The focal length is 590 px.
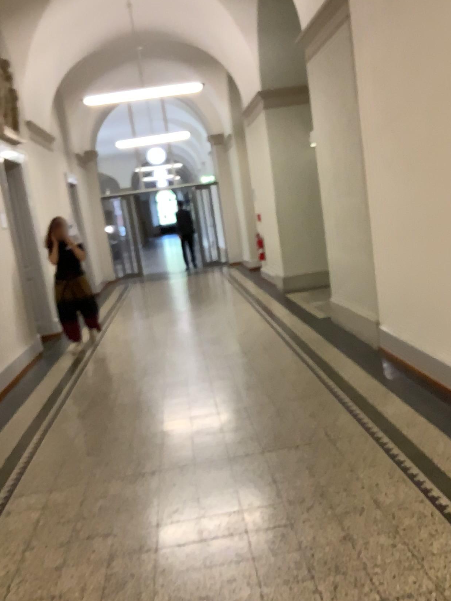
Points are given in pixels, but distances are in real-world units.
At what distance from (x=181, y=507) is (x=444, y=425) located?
161 centimetres

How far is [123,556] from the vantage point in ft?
8.31

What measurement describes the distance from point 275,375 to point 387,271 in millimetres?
1236

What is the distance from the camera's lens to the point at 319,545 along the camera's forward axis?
7.87 feet

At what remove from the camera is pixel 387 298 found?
4785 millimetres

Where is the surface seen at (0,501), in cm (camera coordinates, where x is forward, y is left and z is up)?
(325, 123, -110)

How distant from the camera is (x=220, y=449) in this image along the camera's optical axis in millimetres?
3517

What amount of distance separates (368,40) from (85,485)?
3.70m

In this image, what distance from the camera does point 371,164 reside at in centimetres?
476

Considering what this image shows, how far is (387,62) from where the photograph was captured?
4130mm

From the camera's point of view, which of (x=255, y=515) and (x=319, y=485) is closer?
(x=255, y=515)

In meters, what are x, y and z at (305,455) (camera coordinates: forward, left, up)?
(3.29, -0.45, -0.87)

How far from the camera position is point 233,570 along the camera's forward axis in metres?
2.32

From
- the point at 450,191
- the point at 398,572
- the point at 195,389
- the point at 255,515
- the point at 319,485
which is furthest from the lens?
the point at 195,389

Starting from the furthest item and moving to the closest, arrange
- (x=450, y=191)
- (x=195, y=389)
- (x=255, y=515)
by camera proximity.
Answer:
(x=195, y=389)
(x=450, y=191)
(x=255, y=515)

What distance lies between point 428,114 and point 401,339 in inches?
71.0

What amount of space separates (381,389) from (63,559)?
2454 mm

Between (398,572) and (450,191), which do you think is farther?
(450,191)

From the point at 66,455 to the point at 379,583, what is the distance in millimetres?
2305

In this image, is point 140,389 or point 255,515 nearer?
point 255,515

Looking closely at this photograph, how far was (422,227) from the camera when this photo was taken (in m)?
3.93

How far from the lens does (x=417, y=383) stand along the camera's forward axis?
4.19 metres

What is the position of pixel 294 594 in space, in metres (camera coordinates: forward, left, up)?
(2.11, -0.25, -1.06)
